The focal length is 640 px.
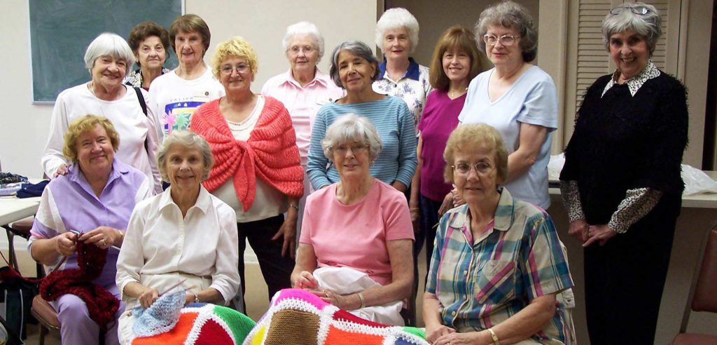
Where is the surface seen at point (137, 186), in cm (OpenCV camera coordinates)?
(-88, 5, 255)

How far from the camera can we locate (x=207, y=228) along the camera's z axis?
2264 mm

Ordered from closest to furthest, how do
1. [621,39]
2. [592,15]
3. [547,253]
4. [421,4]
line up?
1. [547,253]
2. [621,39]
3. [592,15]
4. [421,4]

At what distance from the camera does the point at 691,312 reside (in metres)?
2.65

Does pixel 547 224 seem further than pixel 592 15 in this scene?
No

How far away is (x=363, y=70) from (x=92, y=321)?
135cm

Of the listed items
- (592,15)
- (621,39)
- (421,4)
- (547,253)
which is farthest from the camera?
(421,4)

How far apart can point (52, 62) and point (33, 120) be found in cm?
47

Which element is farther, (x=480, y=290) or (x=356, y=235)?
(x=356, y=235)

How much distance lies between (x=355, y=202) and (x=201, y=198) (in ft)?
1.79

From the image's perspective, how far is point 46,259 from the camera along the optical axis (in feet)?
7.81

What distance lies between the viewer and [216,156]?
2557 millimetres

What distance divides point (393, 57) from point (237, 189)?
966 mm

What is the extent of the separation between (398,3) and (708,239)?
398 cm

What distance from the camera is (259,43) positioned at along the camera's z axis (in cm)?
437

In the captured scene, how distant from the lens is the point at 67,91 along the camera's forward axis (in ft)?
9.36

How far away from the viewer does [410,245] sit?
2.19 m

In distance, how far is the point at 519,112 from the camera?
2236 mm

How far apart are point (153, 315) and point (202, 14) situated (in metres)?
2.86

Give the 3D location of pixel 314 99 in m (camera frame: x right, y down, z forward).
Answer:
(-0.21, -0.35, 3.03)

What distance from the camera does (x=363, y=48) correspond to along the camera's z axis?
2508 mm

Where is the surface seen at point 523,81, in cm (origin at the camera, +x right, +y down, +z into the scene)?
(58, -32, 227)

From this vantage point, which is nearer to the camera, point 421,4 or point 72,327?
point 72,327
